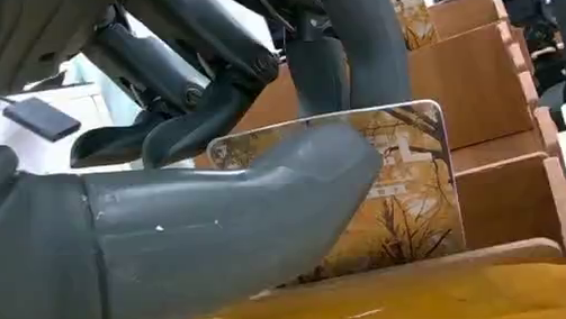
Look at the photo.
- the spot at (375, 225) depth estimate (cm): 12.5
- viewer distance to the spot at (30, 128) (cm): 59.8
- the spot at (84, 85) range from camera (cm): 73.9
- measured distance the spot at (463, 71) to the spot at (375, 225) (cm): 13.1
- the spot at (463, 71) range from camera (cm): 22.4
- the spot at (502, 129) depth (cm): 22.4
